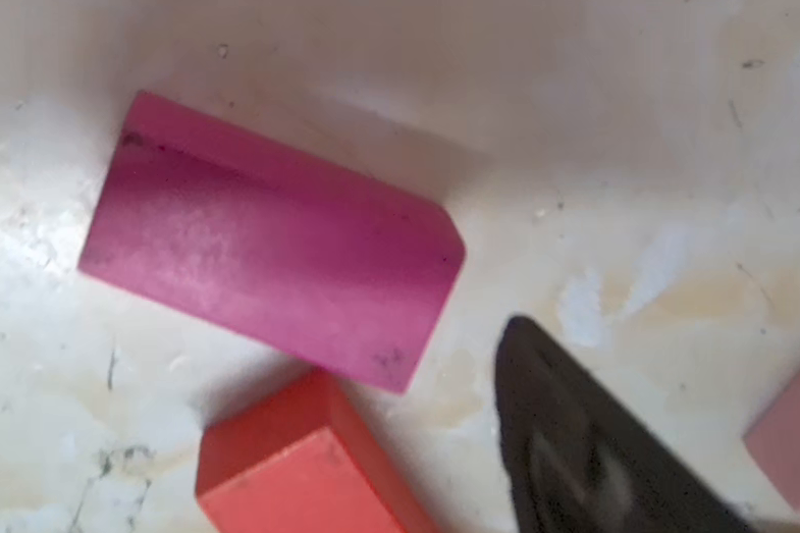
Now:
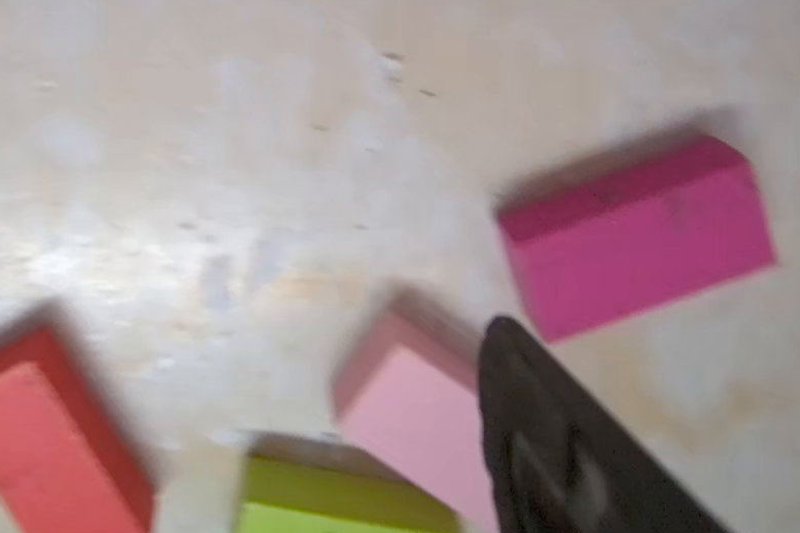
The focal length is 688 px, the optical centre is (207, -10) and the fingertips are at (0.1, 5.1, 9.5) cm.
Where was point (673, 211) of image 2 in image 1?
out of view
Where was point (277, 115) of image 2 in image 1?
[682, 47]
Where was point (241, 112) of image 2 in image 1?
[623, 46]
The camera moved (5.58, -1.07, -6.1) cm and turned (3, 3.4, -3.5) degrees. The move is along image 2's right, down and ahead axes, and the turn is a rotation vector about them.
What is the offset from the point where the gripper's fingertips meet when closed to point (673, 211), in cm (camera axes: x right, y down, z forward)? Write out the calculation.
In image 1: out of view, so can't triangulate
Depth by eye ≈ 17.2 cm
Right of the camera ≈ 11.7 cm
Down from the camera ≈ 5.2 cm
Offset = (right, down, depth) - fingertips = (11.7, 5.2, 17.2) - (0.1, 5.1, 9.5) = (11.6, 0.1, 7.7) cm
Between the fingers? no
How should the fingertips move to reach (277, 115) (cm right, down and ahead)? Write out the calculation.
In image 1: (682, 47)
Lens distortion: small
Corrected for the turn = (682, 47) rotated by (-3, -3.4, 3.5) degrees = (622, 107)
Parallax in x = 622 - 277 = 345 px
Pixels from centre = 622 - 207 = 415 px
Depth = (focal length * move right - pixels from centre * move ahead) / parallax = (688 * 5.58 - 415 * (-6.1)) / 345 = (3839.04 - (-2531.5)) / 345 = 6370.54 / 345 = 18.5 cm
Right of the camera ≈ 1.9 cm
Down from the camera ≈ 3.1 cm
Offset = (right, down, depth) - fingertips = (1.9, 3.1, 18.5) - (0.1, 5.1, 9.5) = (1.8, -2.0, 9.0) cm
Between the fingers? no
